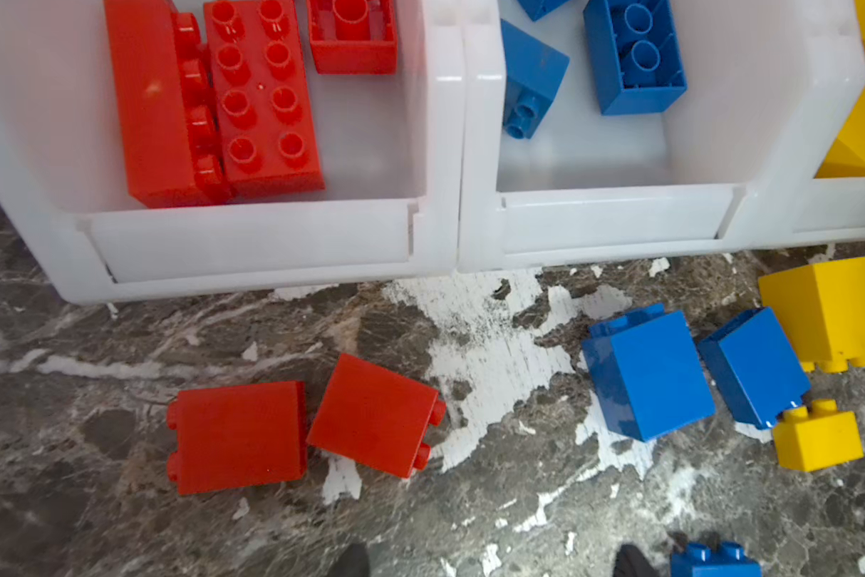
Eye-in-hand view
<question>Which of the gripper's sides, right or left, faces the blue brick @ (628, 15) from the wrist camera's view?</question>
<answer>right</answer>
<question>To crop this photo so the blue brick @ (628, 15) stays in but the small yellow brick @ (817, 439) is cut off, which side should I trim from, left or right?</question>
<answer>right</answer>
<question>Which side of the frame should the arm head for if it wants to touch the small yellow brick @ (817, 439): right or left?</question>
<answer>right</answer>
